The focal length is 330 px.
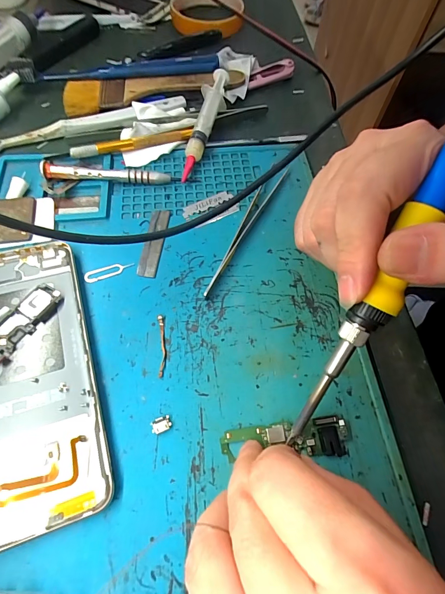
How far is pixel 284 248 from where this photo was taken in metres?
0.229

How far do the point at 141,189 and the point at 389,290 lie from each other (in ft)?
0.636

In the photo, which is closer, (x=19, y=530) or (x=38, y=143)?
(x=19, y=530)

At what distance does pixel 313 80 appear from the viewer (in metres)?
0.321

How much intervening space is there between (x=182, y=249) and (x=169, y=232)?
3.0cm

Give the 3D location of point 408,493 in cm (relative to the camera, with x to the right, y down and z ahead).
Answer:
(9.2, 9.7, 16.2)

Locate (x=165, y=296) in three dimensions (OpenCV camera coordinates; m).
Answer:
(-0.037, 0.000, 0.212)

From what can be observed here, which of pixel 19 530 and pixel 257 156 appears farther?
pixel 257 156

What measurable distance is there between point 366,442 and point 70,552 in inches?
6.04

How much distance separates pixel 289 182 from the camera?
25.5 cm

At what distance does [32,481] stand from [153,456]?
57 mm

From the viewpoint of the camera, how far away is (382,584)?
0.075 m

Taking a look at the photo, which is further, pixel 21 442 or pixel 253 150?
pixel 253 150

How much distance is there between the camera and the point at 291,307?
0.686 feet

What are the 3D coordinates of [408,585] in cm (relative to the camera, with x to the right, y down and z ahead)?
(4.2, 6.6, 7.5)

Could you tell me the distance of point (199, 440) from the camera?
0.173m

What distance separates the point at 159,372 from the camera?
7.43 inches

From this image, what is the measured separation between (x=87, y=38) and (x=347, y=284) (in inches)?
15.72

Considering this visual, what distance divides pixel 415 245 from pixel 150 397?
148 mm

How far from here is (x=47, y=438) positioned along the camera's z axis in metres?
0.169

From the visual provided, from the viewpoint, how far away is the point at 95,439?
0.559ft

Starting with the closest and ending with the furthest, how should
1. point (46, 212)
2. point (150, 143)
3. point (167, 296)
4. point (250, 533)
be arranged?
point (250, 533), point (167, 296), point (46, 212), point (150, 143)

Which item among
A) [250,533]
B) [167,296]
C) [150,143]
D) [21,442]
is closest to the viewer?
[250,533]
